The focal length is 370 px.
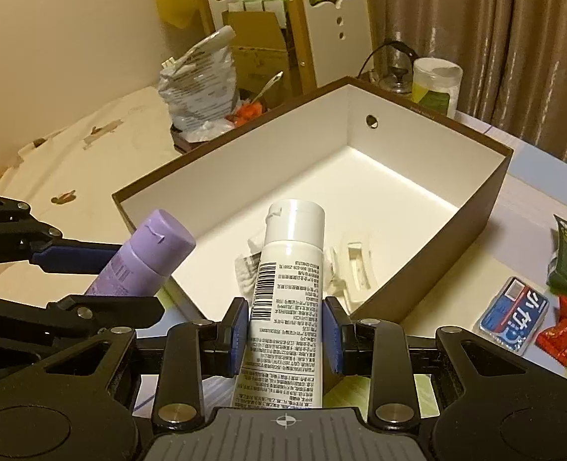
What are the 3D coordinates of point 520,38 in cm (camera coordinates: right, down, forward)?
(89.7, -71.2, 105.0)

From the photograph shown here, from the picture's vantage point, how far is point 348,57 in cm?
113.6

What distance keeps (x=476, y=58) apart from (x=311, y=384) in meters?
1.578

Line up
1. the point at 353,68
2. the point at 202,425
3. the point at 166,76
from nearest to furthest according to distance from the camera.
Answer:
the point at 202,425, the point at 166,76, the point at 353,68

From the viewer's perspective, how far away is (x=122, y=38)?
1298 mm

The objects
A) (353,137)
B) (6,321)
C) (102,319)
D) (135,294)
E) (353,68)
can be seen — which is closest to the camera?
(6,321)

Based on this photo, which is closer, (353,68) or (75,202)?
(75,202)

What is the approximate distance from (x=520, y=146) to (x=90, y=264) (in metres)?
0.633

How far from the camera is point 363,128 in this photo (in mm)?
503

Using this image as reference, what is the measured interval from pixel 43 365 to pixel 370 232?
399mm

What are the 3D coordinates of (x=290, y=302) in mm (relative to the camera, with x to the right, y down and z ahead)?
(3, 28, 140)

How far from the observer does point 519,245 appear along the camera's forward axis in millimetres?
392

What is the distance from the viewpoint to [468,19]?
3.878 ft

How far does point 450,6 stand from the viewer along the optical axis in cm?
119.2

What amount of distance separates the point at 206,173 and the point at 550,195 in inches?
18.88

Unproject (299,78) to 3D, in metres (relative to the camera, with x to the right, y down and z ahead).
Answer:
(0.051, -0.479, 1.106)

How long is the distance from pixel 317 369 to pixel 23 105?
157.0 centimetres

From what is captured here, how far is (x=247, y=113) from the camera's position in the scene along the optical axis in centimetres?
106.5

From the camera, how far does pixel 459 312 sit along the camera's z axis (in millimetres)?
345

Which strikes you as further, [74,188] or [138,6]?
[138,6]

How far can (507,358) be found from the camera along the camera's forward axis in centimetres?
6.8

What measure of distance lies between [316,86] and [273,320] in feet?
3.488

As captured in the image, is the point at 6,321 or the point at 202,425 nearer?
the point at 202,425
